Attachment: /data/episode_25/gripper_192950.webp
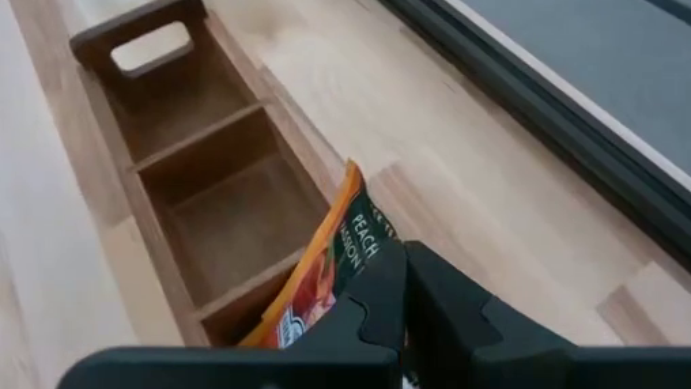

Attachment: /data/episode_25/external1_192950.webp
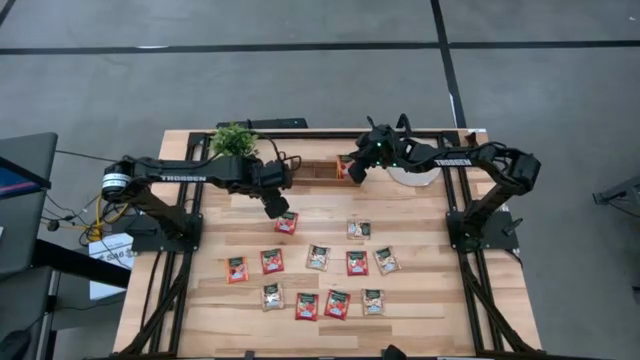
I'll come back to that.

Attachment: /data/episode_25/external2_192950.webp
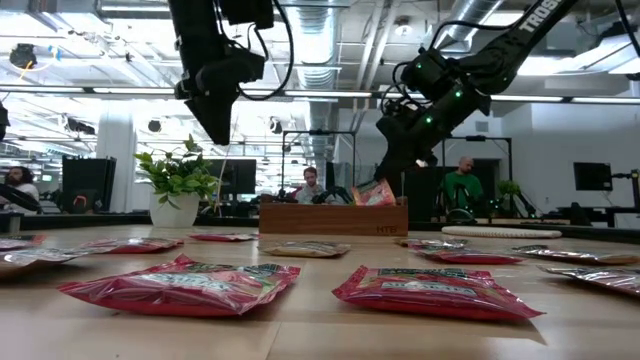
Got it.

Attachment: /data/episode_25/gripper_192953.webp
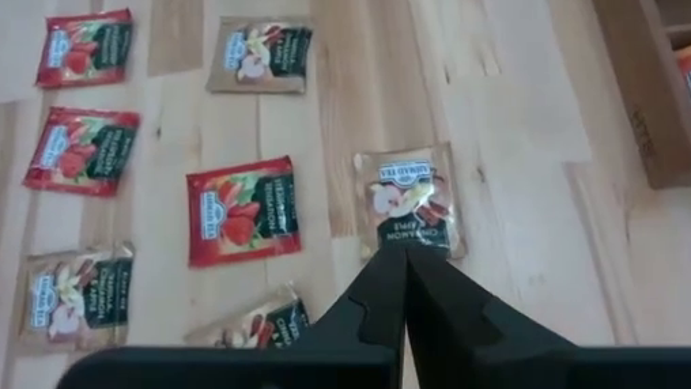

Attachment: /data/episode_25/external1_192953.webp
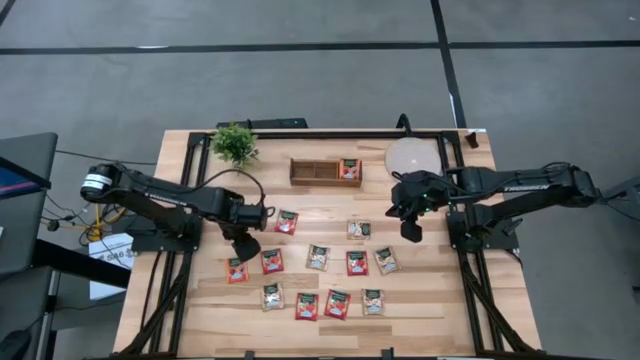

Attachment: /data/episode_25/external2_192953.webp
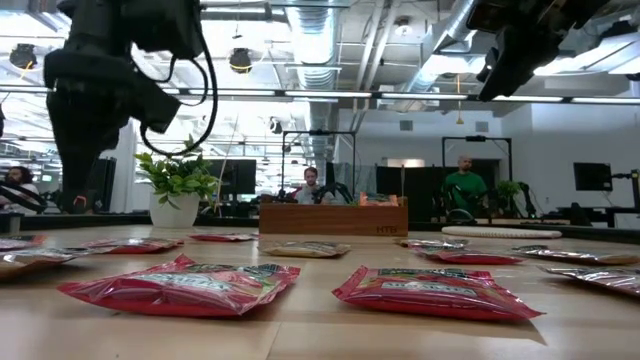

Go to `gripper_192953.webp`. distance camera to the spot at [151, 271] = 0.298 metres
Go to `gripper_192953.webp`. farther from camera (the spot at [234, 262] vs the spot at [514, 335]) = the spot at [234, 262]
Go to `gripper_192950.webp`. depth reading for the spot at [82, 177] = 0.259 metres
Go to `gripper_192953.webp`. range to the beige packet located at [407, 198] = 0.283 metres
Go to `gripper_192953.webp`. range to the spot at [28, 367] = 0.291 metres
